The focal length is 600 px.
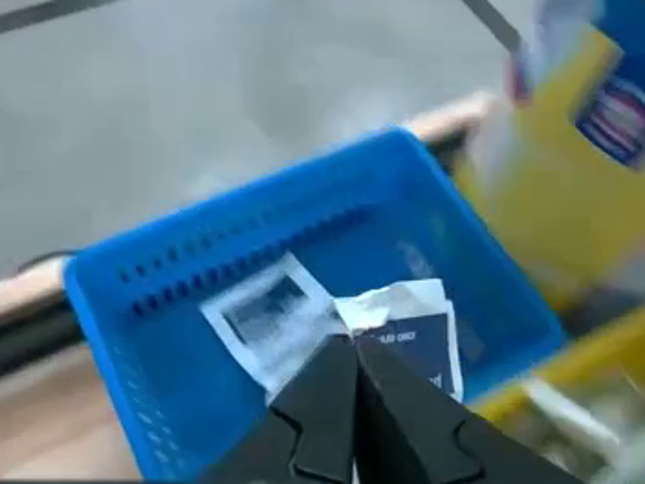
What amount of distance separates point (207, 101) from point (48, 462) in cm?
132.8

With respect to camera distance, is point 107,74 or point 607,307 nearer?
point 607,307

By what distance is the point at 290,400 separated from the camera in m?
0.08

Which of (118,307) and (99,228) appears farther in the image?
(99,228)

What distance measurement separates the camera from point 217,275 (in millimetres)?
265

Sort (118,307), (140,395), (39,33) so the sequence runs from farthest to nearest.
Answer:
(39,33) → (118,307) → (140,395)

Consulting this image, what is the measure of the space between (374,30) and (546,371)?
158.9cm

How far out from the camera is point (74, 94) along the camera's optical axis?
1443mm

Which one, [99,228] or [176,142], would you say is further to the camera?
[176,142]

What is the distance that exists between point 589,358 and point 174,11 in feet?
5.37

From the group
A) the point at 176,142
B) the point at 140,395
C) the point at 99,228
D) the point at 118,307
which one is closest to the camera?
the point at 140,395

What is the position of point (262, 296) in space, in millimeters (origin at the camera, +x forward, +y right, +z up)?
(267, -27, -25)

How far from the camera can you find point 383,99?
153.6 centimetres

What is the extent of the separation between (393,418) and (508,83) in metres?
0.16

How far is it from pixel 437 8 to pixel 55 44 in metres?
1.05

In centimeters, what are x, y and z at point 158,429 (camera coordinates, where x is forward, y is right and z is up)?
(20.8, -5.9, -6.7)

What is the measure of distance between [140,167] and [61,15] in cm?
56.5

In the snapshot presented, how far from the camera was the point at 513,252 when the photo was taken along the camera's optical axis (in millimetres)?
231

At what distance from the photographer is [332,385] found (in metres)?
0.08

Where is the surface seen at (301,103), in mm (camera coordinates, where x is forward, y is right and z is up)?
(1500, -55, 343)

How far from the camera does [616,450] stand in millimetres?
192

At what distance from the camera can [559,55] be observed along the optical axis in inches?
6.97

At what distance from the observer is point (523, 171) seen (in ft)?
0.68
